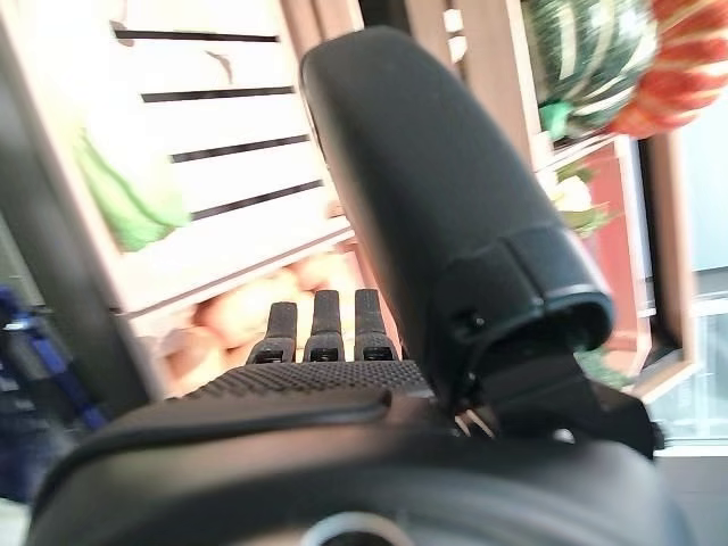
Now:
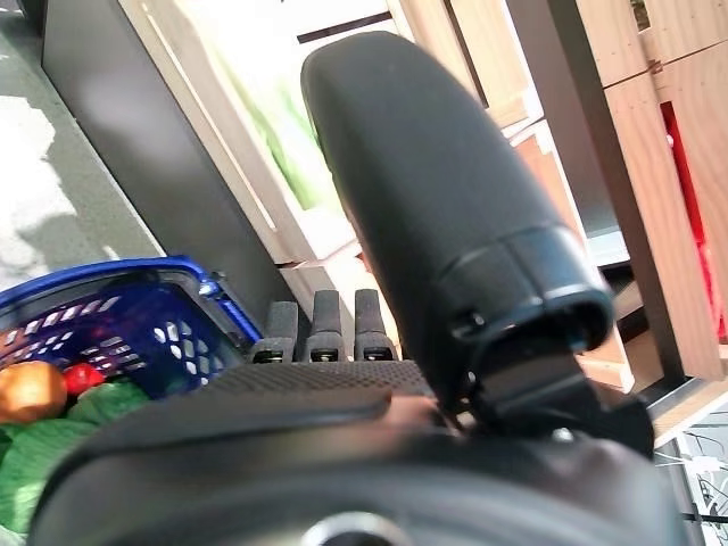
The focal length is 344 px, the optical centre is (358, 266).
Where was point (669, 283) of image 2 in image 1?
hidden
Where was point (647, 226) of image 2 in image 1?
hidden
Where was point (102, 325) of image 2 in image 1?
out of view
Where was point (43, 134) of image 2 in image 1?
out of view
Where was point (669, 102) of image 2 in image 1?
hidden
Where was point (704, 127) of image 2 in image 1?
hidden
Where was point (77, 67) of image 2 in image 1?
out of view
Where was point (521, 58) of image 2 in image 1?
hidden
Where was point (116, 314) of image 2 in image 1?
out of view
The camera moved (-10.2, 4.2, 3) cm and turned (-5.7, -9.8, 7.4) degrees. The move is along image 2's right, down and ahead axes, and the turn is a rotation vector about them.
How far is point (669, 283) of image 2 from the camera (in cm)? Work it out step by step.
Same point in image 1: hidden, so can't triangulate
Estimated depth ≈ 46.4 cm
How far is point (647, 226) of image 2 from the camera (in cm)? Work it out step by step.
Same point in image 1: hidden, so can't triangulate
Estimated depth ≈ 44.9 cm
